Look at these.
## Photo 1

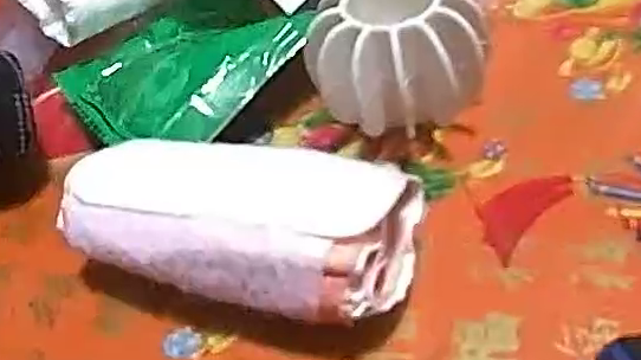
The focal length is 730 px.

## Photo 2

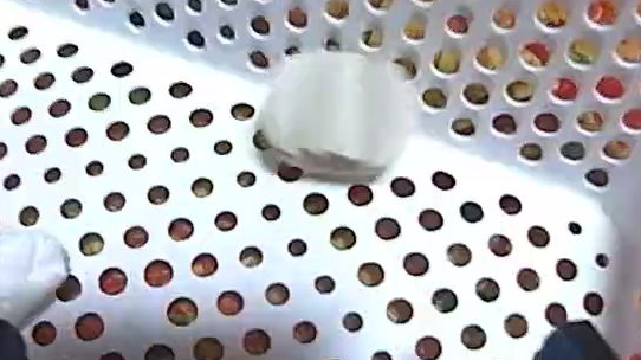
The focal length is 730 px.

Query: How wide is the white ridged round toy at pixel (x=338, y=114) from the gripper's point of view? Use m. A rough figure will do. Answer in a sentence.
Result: Width-wise, the white ridged round toy at pixel (x=338, y=114) comes in at 0.05 m.
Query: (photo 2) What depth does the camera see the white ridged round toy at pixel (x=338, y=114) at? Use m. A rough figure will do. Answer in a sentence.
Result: The distance between the lens and the white ridged round toy at pixel (x=338, y=114) is 0.23 m.
